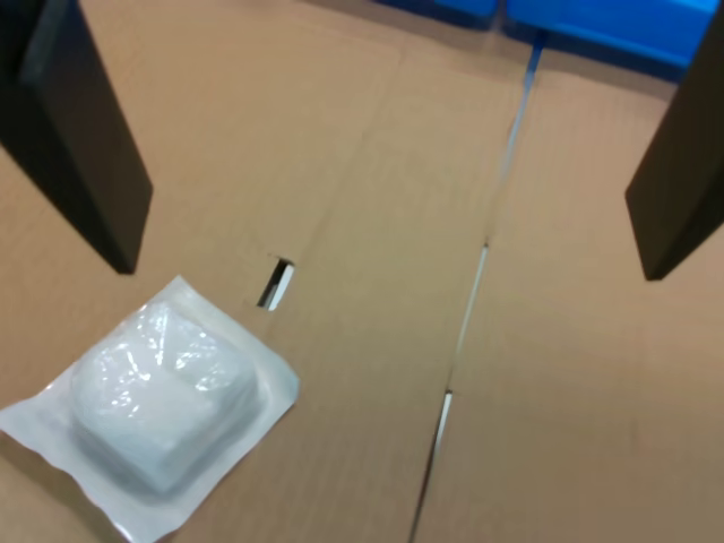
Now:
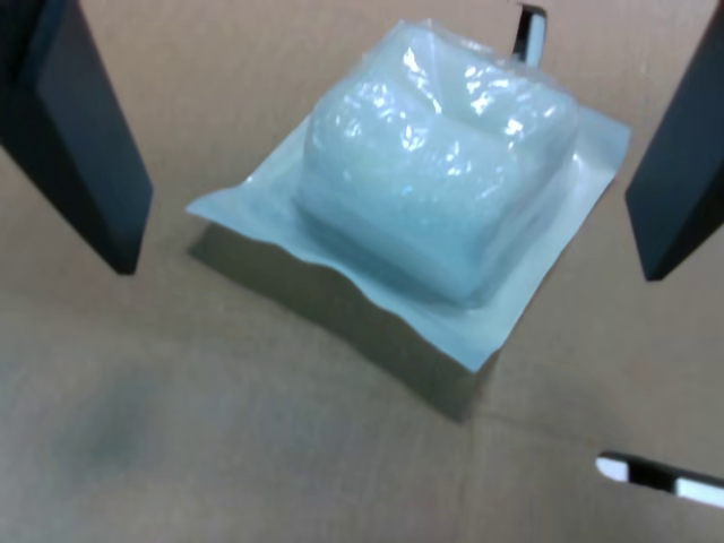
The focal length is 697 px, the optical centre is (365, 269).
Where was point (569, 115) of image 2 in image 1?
[242, 376]
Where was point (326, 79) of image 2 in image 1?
[121, 312]
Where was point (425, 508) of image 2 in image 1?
out of view
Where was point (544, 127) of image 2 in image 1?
[222, 385]
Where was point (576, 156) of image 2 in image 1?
[267, 386]
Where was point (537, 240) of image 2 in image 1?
[227, 449]
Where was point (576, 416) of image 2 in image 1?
out of view
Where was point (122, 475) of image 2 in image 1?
out of view
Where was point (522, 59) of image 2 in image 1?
[264, 303]
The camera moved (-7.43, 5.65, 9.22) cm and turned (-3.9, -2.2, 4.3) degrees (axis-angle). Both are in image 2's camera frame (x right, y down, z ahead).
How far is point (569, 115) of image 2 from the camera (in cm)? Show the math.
Match in image 1: (242, 376)
Lens distortion: small
Without the rotation = (242, 376) rotated by (3.9, 2.2, -4.3) degrees = (277, 335)
Parallax in x = 277 − 569 = -292 px
Pixels from centre = 277 − 365 = -88 px
Depth = (focal length × move right − pixels from centre × move ahead) / parallax = (697 × (-7.43) − (-88) × 9.22) / (-292) = (-5178.71 − (-811.36)) / (-292) = -4367.35 / (-292) = 15.0 cm
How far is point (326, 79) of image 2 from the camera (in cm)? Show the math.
Match in image 1: (121, 312)
Lens distortion: small
Without the rotation = (121, 312) rotated by (3.9, 2.2, -4.3) degrees = (153, 281)
Parallax in y = 281 − 79 = 202 px
Pixels from centre = 281 − 269 = 12 px
Depth = (focal length × move down − pixels from centre × move ahead) / parallax = (697 × 5.65 − 12 × 9.22) / 202 = (3938.05 − 110.64) / 202 = 3827.41 / 202 = 18.9 cm
